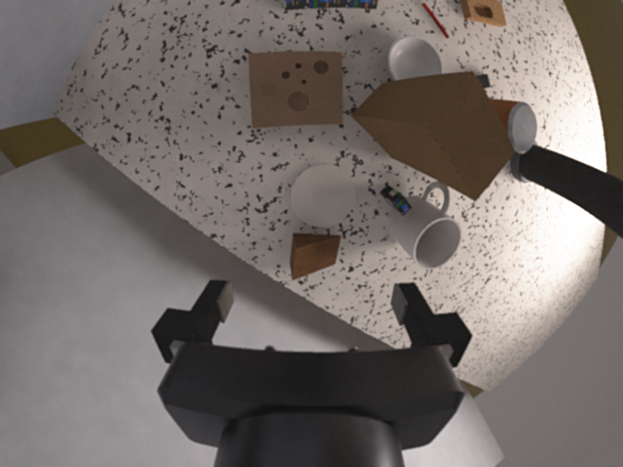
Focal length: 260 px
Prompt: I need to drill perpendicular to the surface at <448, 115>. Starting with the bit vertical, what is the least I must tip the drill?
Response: 0°

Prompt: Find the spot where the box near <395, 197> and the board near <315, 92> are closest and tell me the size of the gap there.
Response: 11.2 cm

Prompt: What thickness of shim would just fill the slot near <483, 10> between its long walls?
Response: 2.4 cm

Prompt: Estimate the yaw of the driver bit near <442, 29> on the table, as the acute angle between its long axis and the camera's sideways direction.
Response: 47°

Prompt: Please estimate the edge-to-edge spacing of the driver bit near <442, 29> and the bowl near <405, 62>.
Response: 5.1 cm

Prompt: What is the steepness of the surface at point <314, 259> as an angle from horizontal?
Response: 32°

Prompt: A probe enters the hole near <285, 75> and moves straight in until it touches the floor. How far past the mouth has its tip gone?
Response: 0.8 cm

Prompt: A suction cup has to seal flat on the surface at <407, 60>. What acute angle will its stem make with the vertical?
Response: 0°

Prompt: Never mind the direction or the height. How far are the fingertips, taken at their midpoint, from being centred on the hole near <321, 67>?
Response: 17.4 cm

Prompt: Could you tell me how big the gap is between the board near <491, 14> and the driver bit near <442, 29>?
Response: 5.5 cm

